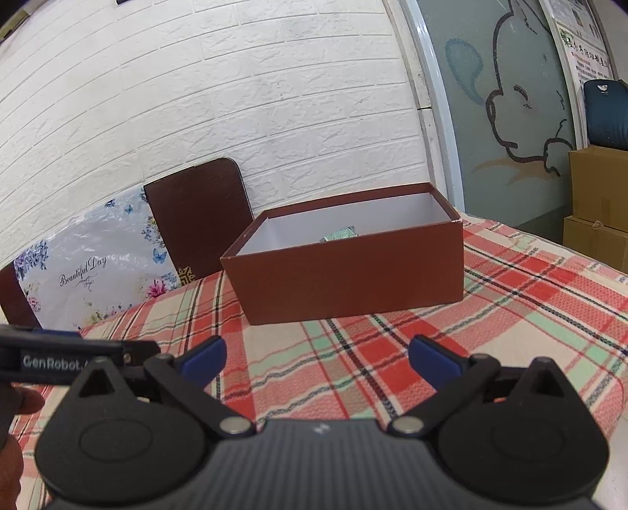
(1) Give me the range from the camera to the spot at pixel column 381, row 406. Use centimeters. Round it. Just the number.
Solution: 20
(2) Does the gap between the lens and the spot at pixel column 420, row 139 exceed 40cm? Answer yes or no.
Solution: yes
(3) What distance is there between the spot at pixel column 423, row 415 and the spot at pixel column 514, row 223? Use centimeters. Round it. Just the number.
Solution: 102
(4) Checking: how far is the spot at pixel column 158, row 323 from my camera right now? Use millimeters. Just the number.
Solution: 454
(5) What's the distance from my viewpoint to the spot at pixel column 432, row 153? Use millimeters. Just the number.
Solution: 679
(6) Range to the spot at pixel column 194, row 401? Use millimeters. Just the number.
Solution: 62
